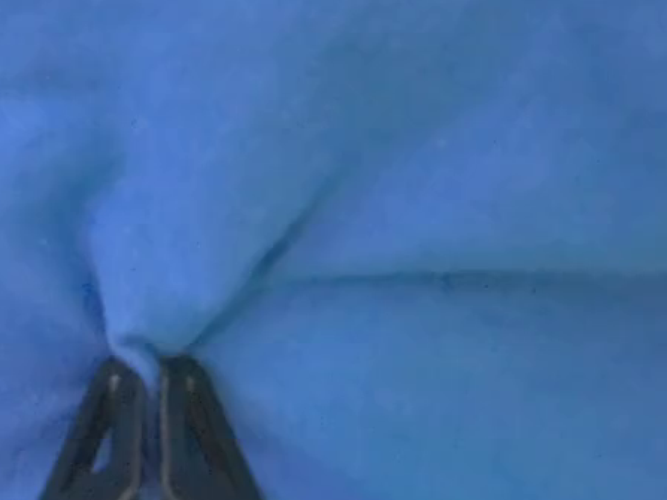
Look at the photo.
direct distance the surface at (637,479)–the surface at (503,315): 1.1in
direct distance the surface at (651,361)–the surface at (100,257): 3.0in
direct distance the surface at (45,417)–the surface at (661,472): 3.3in
the surface at (45,417) camera distance: 3.4in
